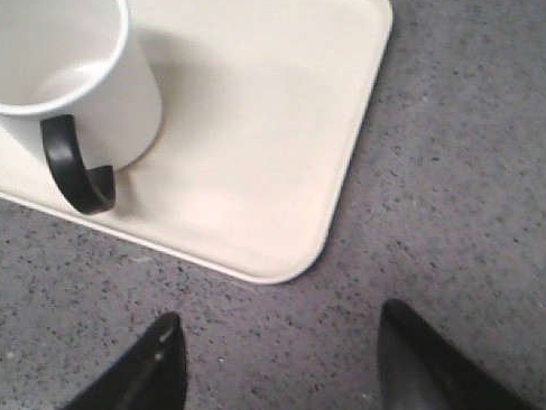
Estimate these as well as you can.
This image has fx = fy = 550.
pixel [114, 255] z-depth:
32.3 centimeters
3D distance between pixel [25, 128] and pixel [158, 313]:
11.9 centimeters
camera-to-pixel [340, 220] distance:
32.4 centimeters
pixel [28, 231] depth (from camera):
33.0 centimeters
sensor-to-pixel [324, 335] distance:
30.0 centimeters
